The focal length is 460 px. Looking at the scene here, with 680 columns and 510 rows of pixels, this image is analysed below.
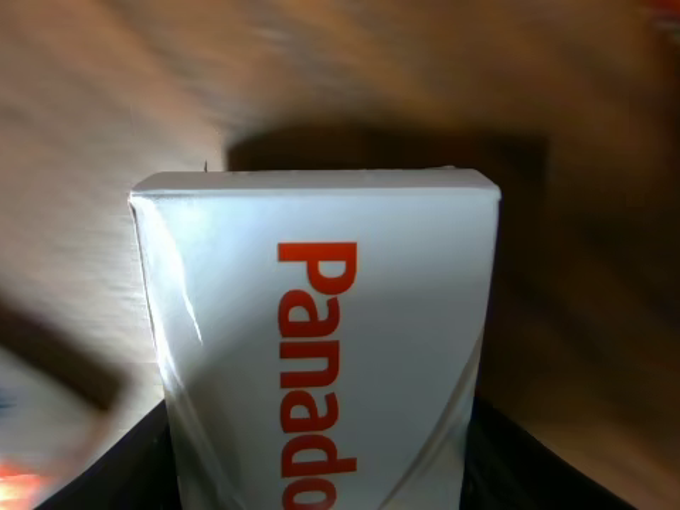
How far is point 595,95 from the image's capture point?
0.080 meters

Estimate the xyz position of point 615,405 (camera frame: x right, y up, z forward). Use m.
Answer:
(0.055, -0.030, 0.095)

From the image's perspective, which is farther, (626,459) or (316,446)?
(626,459)

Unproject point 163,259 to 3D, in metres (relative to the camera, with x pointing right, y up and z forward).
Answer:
(-0.025, -0.001, 0.063)

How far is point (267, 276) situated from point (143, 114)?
0.050 metres

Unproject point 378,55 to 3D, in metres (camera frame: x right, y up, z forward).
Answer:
(0.007, 0.035, 0.082)

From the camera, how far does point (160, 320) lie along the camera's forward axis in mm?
66

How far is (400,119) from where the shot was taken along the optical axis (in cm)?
8.4

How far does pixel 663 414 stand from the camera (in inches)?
3.74

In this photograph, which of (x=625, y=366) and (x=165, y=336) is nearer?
(x=165, y=336)

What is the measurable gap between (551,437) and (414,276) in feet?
0.193

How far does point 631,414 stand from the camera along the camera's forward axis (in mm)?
96

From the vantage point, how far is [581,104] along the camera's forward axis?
0.080 m

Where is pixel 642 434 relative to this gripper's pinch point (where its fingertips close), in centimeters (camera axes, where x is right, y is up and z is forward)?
(6.8, -0.2, 0.2)

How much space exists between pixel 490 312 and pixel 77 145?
9.2 cm

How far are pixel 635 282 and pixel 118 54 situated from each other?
0.107 meters

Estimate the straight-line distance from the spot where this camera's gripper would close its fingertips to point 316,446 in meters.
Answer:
0.023

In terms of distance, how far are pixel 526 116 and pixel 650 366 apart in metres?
0.054

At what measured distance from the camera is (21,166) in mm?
95

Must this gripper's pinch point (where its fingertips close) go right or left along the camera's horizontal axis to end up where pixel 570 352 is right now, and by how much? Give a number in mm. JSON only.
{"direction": "right", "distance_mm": 52}

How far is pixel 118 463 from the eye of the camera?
0.064 m

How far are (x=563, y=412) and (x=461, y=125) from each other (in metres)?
0.062

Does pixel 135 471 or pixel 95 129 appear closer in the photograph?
pixel 135 471

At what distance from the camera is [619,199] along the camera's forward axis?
0.277 ft
